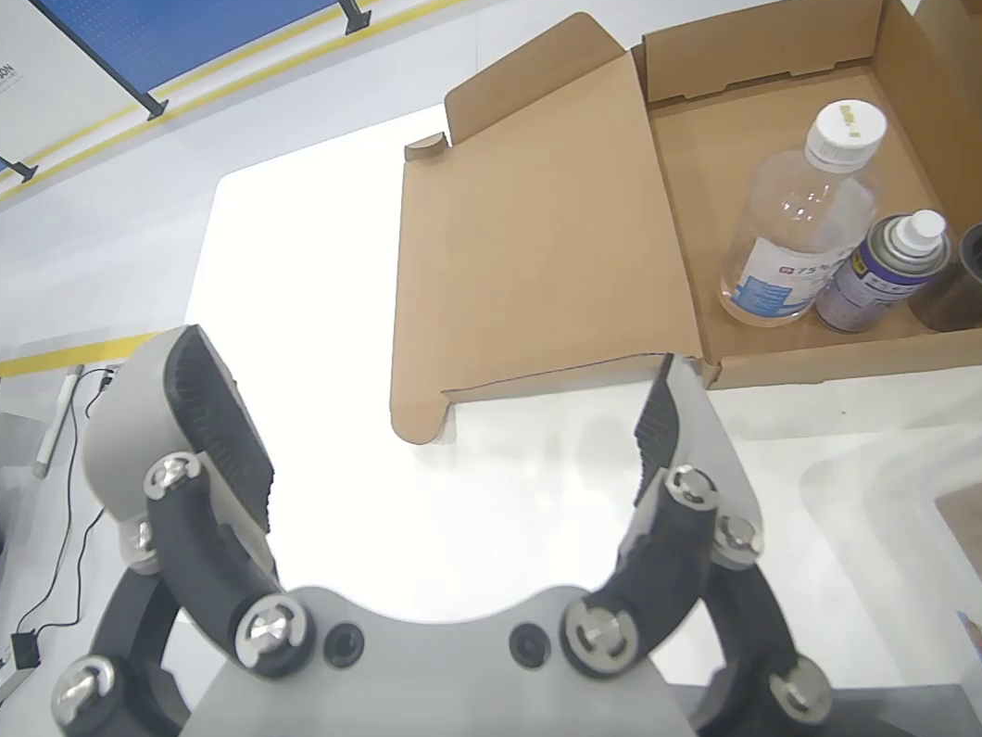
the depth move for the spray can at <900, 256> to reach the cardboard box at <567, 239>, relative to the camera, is farther
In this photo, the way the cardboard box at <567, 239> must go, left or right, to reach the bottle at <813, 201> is right.
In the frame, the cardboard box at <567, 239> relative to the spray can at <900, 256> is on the left.
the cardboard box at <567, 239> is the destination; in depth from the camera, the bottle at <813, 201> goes farther
